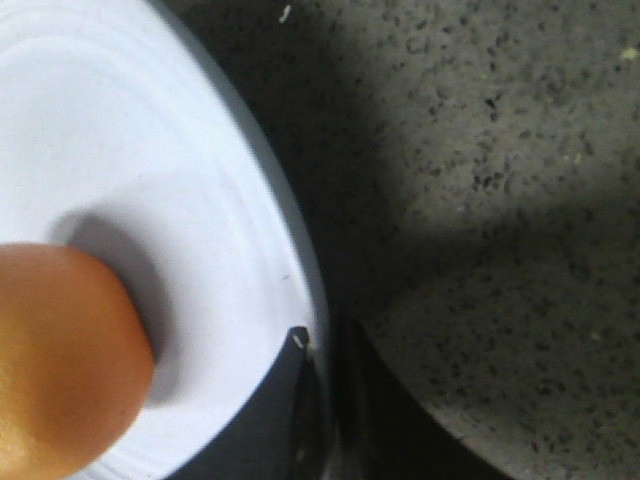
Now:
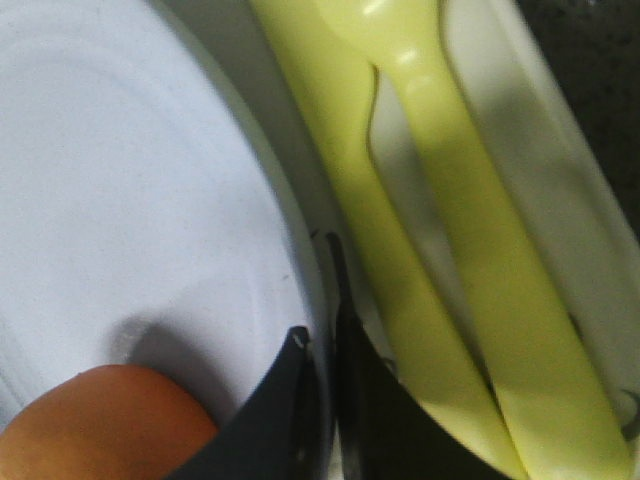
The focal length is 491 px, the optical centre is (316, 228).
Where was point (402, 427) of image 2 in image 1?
on the gripper
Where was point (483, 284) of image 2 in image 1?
out of view
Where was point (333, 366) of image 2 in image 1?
on the gripper
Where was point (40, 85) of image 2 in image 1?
out of view
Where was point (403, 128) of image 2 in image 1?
out of view
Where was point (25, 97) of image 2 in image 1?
out of view
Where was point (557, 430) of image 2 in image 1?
out of view
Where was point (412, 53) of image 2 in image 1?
out of view
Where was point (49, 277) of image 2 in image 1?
out of view
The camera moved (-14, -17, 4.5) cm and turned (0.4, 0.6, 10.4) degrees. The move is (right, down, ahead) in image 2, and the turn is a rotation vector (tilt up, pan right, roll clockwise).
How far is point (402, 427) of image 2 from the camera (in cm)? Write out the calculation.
Same point in image 1: it moves with the camera, so can't triangulate
Depth by eye ≈ 7.2 cm
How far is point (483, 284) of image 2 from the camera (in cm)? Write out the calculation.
Same point in image 1: out of view, so can't triangulate
Depth by eye ≈ 10.6 cm
